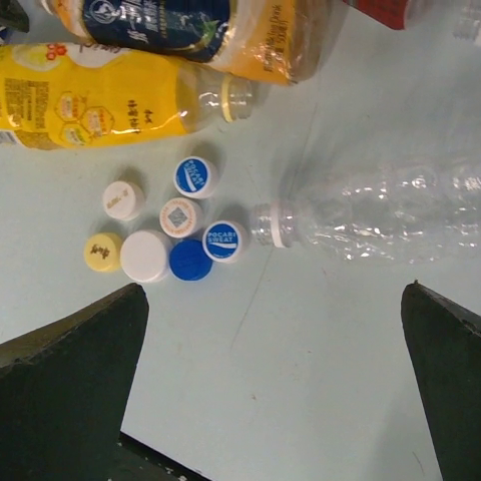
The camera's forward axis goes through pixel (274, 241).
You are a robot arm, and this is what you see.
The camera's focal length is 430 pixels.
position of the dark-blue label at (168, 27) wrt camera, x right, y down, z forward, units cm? -6.9, -13.9, 27.9
